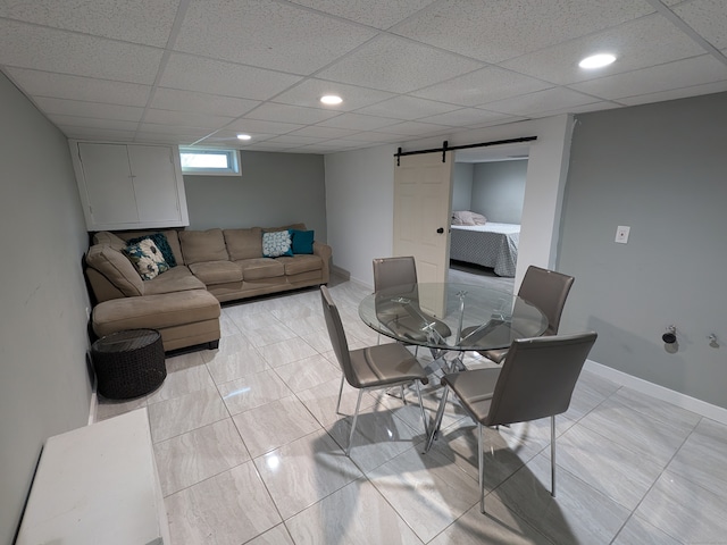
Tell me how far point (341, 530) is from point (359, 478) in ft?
0.91

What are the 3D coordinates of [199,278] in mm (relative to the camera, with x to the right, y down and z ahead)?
(-1970, 75, 3930)

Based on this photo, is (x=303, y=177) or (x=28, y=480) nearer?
(x=28, y=480)

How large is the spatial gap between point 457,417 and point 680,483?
113 centimetres

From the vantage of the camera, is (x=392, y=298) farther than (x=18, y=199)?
Yes

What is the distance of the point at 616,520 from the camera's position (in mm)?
1492

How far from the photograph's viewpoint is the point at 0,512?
83 centimetres

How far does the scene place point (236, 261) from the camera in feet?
15.0

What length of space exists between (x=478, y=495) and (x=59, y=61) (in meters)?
2.71

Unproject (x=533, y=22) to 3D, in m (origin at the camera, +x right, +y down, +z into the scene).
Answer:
(0.56, -0.83, 1.08)

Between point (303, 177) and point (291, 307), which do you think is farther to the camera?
point (303, 177)

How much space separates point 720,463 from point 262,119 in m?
3.66

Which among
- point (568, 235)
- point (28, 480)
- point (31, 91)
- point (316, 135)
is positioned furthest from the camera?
point (316, 135)

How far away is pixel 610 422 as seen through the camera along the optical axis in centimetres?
212

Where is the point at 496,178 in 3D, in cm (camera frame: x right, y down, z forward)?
(288, -202, 706)

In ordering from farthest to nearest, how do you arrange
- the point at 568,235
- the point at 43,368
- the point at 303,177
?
the point at 303,177 > the point at 568,235 > the point at 43,368

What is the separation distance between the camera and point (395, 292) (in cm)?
278

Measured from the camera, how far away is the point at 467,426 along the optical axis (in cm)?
210

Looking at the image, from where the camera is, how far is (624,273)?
2.42 m

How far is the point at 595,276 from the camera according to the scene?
257 cm

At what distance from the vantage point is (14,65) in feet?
4.58

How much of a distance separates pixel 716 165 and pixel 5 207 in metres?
3.60

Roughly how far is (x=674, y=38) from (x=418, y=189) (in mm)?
2635
